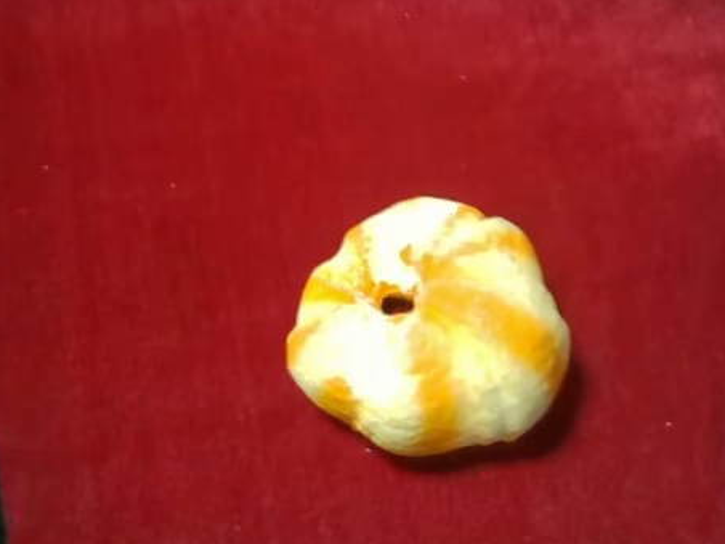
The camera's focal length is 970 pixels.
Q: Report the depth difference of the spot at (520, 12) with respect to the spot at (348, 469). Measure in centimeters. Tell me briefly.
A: Looks like 11.8 cm.
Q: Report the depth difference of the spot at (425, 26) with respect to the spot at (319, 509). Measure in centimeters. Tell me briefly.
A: Looks like 11.9 cm.
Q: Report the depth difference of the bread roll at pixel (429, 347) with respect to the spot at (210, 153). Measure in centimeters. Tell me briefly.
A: Looks like -9.6 cm.
